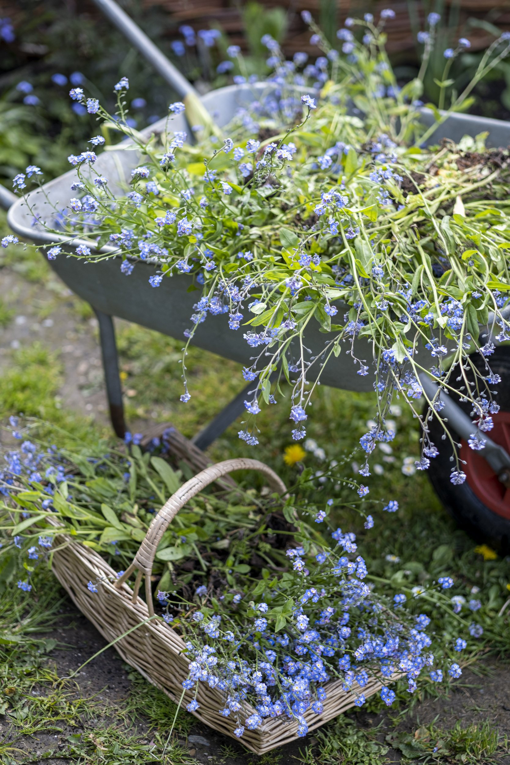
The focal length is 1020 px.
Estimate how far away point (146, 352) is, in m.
2.232
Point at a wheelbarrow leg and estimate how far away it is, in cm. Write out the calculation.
Pixel: (111, 372)
Edges: (100, 311), (120, 438)
Apparent span = √((120 - 100)² + (438 - 311)²) = 129 px
Real span ≈ 23.1 cm
Distance = focal length × real span / apparent span = 1020 × 23.1 / 129 = 182.7 cm
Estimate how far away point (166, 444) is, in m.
1.720
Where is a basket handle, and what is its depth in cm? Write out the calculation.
Pixel: (176, 505)
Edges: (114, 585), (247, 458)
Apparent span = √((247 - 114)² + (585 - 458)²) = 184 px
Real span ≈ 25.0 cm
Distance = focal length × real span / apparent span = 1020 × 25.0 / 184 = 138.6 cm
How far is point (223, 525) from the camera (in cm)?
156.6
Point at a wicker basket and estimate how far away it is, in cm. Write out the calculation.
Pixel: (158, 635)
Edges: (62, 534), (289, 740)
Apparent span = √((289 - 62)² + (740 - 534)²) = 307 px
Real span ≈ 42.9 cm
Distance = focal length × real span / apparent span = 1020 × 42.9 / 307 = 142.5 cm
